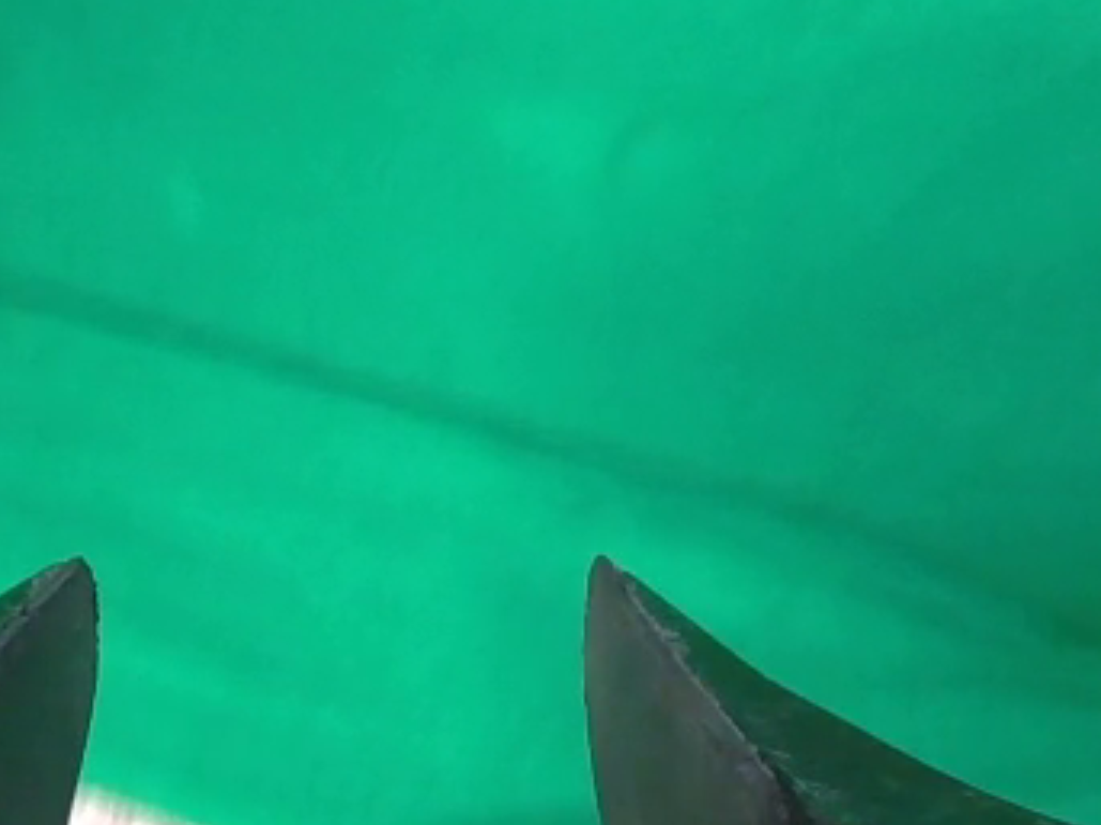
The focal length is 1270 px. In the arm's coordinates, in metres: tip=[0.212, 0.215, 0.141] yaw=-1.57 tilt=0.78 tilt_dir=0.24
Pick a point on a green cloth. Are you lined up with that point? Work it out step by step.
Green cloth: pixel (755, 142)
Spot straight below the gripper: (499, 459)
Error right in the image ~ 0.052 m
Error up in the image ~ 0.066 m
Image right, in the arm's axes = (cos(yaw), sin(yaw)) = (cos(-1.57), sin(-1.57)) = (0.001, -1.000)
Image up, in the arm's axes = (-sin(yaw), cos(yaw)) = (1.000, 0.001)
Move = error right * image right + error up * image up = 0.052 * (0.001, -1.000) + 0.066 * (1.000, 0.001) = (0.066, -0.052) m
Target = tip + move = (0.212, 0.215) + (0.066, -0.052) = (0.278, 0.163) m
Distance to move = sqrt(0.066**2 + (-0.052)**2) = 0.084 m
Lined up (within 0.02 m)? 0.084 >= 0.02, so no
